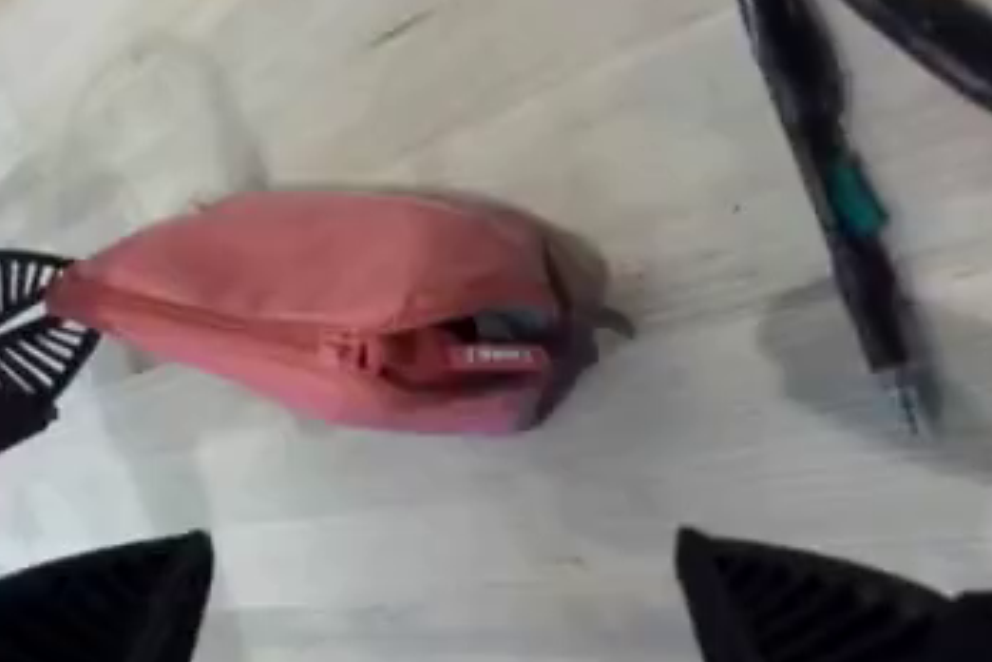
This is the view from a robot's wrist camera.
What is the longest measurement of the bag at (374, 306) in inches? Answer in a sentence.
Physically, the bag at (374, 306) is about 8.3 inches in length.
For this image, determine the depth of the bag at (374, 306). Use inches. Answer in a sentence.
The z-distance from the camera to the bag at (374, 306) is 12.9 inches.
